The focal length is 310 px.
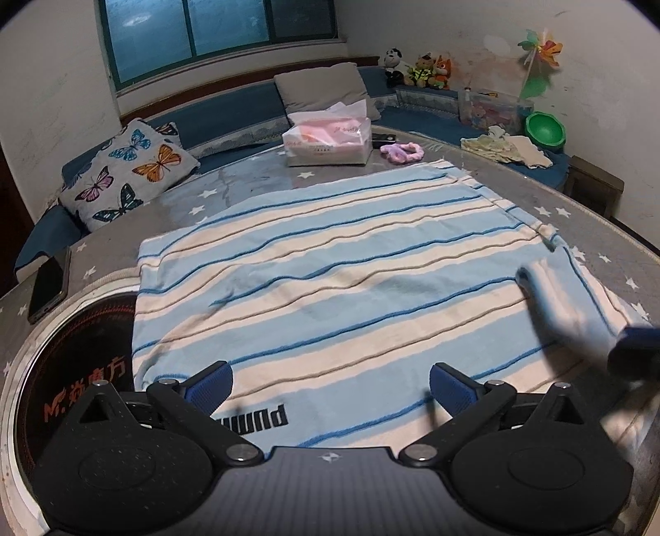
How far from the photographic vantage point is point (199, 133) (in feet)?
4.811

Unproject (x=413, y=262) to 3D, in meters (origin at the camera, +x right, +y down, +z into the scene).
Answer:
(0.067, -0.023, 0.245)

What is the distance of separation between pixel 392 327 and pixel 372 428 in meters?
0.072

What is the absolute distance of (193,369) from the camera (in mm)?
191

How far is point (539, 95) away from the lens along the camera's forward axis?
47.57 inches

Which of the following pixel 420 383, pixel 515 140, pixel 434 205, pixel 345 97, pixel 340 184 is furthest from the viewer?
pixel 345 97

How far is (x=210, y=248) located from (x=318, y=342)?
0.533 ft

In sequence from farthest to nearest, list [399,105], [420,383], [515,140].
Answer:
[399,105]
[515,140]
[420,383]

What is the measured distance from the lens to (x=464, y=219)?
28.8cm

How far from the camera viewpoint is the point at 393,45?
1855 millimetres

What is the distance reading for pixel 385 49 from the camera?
195.0cm

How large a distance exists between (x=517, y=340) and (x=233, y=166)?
0.494 metres

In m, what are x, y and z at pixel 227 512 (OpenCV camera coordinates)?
(-0.018, 0.037, 0.039)

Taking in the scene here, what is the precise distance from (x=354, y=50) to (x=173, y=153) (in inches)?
82.00

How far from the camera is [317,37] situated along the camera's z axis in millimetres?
2167

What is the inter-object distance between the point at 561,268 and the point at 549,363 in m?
0.098

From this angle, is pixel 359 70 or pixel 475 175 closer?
pixel 475 175

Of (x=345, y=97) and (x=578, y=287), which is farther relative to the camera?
(x=345, y=97)

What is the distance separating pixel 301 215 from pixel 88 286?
27.9 centimetres

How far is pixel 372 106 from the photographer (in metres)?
1.783

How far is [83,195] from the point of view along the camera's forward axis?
1.019 meters

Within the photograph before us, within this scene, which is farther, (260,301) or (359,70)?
(359,70)

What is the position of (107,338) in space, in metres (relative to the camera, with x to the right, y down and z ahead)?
(-0.214, 0.046, 0.232)
